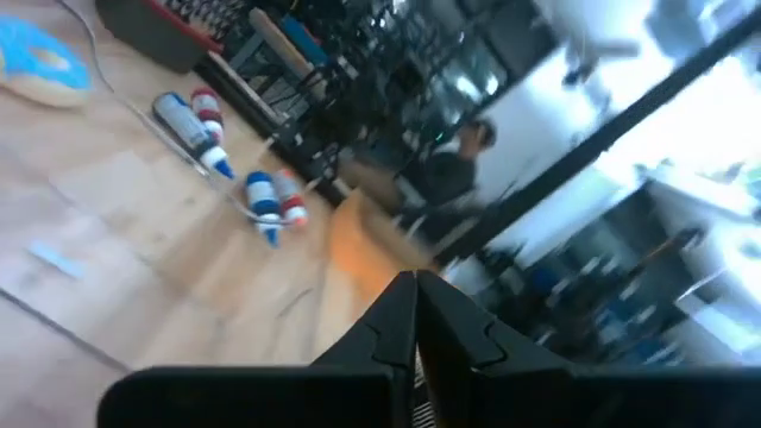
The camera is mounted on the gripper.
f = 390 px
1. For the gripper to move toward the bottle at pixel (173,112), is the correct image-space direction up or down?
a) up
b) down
a) up
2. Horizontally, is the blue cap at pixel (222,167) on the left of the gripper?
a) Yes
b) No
a) Yes
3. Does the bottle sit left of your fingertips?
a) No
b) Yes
b) Yes
